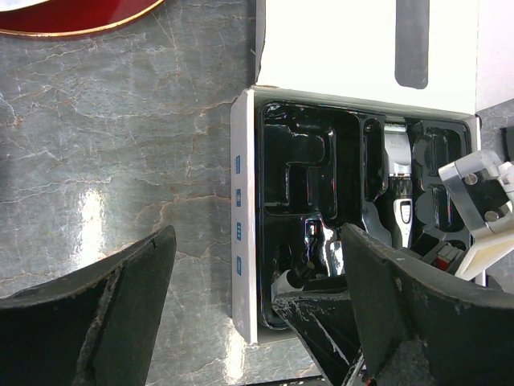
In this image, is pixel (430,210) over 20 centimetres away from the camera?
Yes.
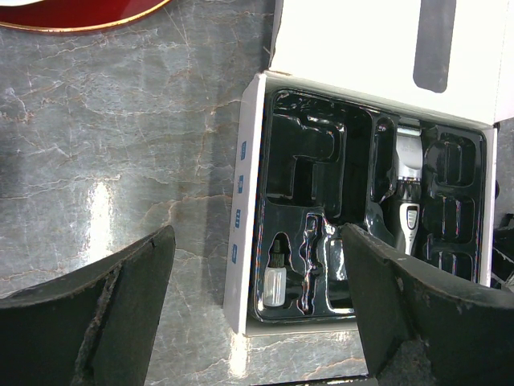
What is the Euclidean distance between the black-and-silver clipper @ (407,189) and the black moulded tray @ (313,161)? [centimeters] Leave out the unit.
9.6
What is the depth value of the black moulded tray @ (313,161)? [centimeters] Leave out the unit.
31.4
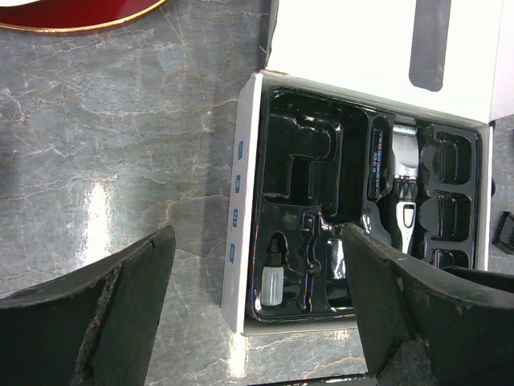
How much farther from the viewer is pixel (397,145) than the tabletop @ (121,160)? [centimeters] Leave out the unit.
4.6
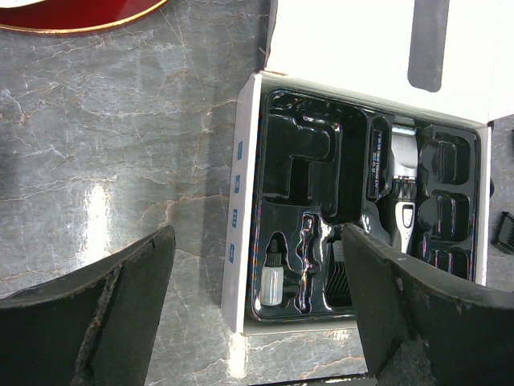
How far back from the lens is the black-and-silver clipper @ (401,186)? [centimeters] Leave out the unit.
31.0
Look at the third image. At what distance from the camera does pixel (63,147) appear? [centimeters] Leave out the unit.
25.4
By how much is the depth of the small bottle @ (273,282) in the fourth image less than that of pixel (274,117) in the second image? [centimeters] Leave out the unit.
4.3
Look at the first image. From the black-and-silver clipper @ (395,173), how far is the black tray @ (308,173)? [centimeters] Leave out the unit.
8.8
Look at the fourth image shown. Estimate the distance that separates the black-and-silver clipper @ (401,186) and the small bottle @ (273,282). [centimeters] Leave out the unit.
16.1
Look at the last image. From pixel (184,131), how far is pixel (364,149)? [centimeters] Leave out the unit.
16.8
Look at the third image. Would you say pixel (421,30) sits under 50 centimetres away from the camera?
Yes.
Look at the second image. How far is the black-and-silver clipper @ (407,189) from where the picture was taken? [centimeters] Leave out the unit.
30.8
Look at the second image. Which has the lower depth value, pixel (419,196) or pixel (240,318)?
pixel (240,318)
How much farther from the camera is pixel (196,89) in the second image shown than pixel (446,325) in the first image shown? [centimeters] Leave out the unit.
22.4
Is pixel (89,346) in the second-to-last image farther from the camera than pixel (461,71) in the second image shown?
No.
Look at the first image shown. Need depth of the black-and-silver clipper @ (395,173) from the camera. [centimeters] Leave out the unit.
31.7
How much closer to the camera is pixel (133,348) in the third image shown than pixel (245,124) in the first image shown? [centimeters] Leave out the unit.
15.2
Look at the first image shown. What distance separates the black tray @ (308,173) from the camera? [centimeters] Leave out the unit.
32.0
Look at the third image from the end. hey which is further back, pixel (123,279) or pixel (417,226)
pixel (417,226)
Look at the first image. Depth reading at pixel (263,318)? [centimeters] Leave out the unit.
25.7
